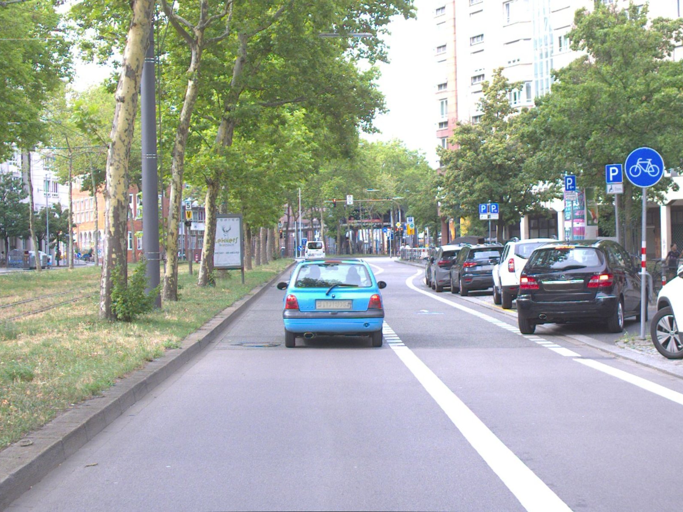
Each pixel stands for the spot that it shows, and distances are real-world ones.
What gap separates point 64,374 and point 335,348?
306 inches

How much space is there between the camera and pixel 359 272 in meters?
22.1

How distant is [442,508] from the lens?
8471 mm

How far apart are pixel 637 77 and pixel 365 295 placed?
646 inches

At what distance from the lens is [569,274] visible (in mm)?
24691

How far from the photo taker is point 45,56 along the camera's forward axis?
230 feet

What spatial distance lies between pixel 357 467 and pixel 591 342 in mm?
14032

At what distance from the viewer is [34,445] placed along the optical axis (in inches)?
397

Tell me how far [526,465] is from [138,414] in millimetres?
4548

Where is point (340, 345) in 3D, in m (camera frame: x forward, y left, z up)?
(23.26, 0.03, -1.42)

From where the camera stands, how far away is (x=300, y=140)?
66973 mm

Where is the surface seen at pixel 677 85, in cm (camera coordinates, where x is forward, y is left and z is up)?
(3578, -818, 412)

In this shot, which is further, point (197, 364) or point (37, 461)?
point (197, 364)

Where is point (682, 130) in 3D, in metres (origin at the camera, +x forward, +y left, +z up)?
(41.17, -9.58, 3.51)

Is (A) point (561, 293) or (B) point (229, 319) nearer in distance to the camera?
(A) point (561, 293)

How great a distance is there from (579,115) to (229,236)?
13.9m

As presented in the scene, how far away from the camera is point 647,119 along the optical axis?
116 ft

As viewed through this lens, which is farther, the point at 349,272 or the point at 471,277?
the point at 471,277

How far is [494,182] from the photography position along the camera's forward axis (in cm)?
6846

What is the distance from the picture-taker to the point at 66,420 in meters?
11.5

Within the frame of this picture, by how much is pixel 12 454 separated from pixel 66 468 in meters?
0.49

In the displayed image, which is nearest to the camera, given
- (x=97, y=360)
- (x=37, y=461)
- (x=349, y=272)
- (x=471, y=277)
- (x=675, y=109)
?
(x=37, y=461)

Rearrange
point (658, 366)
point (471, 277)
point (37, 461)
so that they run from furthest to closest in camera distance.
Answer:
point (471, 277) > point (658, 366) > point (37, 461)
